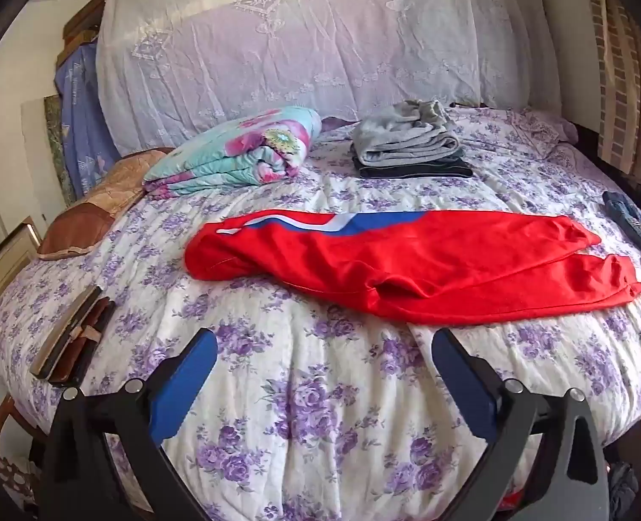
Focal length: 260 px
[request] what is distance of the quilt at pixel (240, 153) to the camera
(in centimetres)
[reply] 53.5 cm.
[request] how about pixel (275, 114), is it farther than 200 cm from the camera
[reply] No.
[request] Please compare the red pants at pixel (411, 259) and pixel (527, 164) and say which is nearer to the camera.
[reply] The red pants at pixel (411, 259).
